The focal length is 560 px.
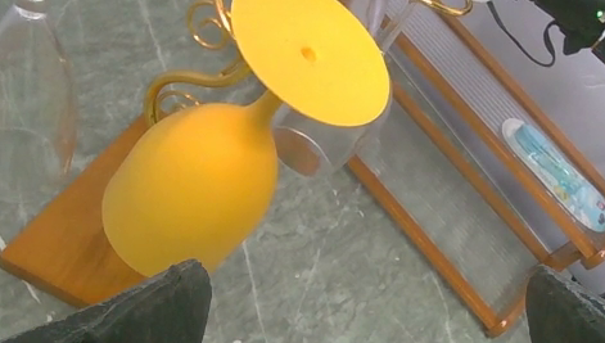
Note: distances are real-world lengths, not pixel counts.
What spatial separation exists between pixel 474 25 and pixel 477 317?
430 millimetres

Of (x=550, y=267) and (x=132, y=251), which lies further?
(x=550, y=267)

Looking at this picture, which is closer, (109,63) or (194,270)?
(194,270)

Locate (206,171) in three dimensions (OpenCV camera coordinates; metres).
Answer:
(-0.044, 0.000, 0.273)

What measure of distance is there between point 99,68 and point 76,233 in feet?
0.698

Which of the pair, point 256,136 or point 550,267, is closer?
point 256,136

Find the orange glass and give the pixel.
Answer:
(186, 184)

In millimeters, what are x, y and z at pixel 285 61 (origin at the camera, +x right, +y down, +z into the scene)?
(-6, -43, 223)

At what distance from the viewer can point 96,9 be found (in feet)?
2.195

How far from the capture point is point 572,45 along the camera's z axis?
404mm

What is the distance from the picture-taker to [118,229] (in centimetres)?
31.4

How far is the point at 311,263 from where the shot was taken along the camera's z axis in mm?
579

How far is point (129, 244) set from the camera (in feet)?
1.027

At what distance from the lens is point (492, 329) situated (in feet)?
1.990

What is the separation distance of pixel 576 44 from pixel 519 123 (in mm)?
232

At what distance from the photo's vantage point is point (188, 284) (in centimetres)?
13.6

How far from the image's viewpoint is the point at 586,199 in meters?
0.591

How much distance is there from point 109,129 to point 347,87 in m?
0.402
